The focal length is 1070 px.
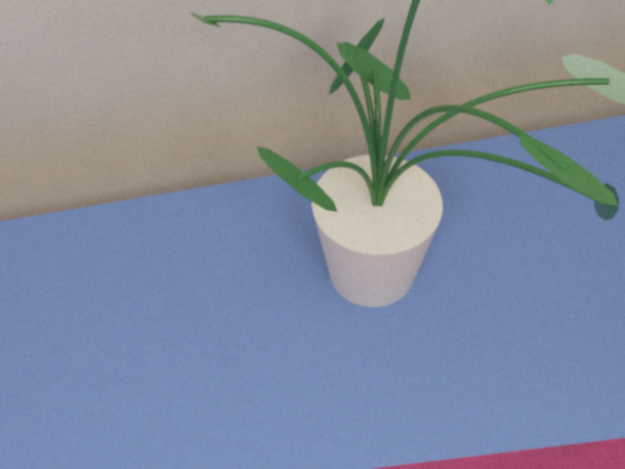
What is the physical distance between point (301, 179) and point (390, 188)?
0.262ft

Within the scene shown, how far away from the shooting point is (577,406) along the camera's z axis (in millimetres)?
691

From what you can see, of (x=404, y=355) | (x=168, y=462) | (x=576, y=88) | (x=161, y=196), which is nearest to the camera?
(x=168, y=462)

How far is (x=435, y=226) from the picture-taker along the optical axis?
686 mm

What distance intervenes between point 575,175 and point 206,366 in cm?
30.7

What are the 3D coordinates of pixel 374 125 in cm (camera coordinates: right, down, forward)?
(3.9, -6.8, 66.8)

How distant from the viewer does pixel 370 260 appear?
679 mm

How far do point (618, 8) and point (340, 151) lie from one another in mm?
253

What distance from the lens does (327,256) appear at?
28.10 inches

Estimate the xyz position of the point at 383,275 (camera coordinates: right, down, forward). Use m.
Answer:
(0.046, 0.026, 0.697)

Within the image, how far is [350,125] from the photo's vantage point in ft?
2.908

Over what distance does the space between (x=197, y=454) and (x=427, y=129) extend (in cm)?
24.8

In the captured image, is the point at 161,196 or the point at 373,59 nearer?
the point at 373,59

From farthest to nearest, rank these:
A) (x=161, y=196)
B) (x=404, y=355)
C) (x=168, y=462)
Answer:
1. (x=161, y=196)
2. (x=404, y=355)
3. (x=168, y=462)

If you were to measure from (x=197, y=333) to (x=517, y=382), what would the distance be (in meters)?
0.216

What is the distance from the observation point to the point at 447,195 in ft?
2.632

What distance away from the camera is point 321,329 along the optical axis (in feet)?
2.389

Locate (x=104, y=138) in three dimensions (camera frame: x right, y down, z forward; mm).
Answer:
(-163, -75, 834)

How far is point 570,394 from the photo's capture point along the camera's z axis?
0.697 metres

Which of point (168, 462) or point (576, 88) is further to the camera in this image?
point (576, 88)

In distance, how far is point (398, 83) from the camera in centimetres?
67.9

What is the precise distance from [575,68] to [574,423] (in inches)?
9.00

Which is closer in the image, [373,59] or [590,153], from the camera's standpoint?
[373,59]
